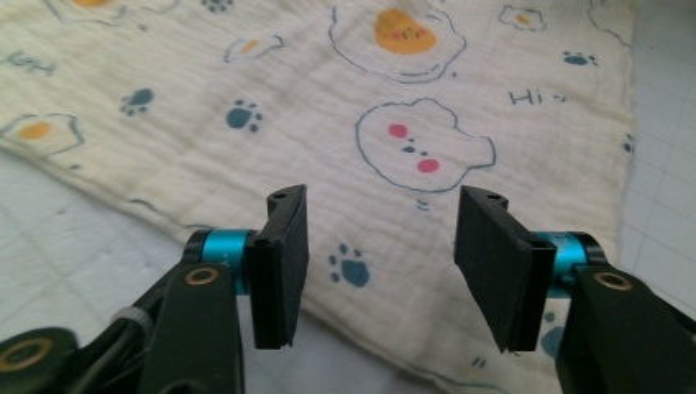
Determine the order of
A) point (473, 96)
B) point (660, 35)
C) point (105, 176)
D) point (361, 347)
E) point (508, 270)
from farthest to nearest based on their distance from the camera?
point (660, 35) > point (473, 96) > point (105, 176) > point (361, 347) > point (508, 270)

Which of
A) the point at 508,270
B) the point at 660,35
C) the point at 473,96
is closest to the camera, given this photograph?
the point at 508,270

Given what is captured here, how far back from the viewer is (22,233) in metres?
0.117

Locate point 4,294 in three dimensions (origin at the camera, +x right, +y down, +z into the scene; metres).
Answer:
(-0.103, 0.029, 0.106)

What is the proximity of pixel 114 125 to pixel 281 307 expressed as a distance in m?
0.123

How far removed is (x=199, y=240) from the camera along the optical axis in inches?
3.03

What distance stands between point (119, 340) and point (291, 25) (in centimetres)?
18.1

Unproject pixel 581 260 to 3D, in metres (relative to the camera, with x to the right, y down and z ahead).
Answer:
(0.048, 0.013, 0.073)

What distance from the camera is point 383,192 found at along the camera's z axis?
5.29 inches

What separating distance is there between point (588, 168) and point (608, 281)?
0.101m

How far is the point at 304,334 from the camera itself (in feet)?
0.343

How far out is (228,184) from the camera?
0.132 metres

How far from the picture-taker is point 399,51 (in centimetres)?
18.6

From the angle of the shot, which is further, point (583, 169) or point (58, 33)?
point (58, 33)

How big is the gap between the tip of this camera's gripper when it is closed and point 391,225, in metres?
0.015

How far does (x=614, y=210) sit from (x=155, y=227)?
169mm

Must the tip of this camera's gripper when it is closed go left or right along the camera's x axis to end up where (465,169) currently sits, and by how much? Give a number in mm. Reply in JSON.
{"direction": "right", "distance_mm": 37}

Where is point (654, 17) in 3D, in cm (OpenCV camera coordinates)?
(19.3, -11.3, 22.3)

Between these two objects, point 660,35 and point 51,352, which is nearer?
point 51,352

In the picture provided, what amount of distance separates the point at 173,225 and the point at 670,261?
17.4 centimetres

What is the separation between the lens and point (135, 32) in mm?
184

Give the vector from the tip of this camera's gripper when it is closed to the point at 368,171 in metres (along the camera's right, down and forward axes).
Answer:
(-0.002, -0.017, 0.026)

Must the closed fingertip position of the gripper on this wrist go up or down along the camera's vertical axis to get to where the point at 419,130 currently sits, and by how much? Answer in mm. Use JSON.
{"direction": "up", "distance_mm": 36}

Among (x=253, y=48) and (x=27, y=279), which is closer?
(x=27, y=279)

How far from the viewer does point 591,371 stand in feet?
0.202

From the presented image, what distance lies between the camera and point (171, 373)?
47 millimetres

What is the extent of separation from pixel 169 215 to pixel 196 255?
2.28 inches
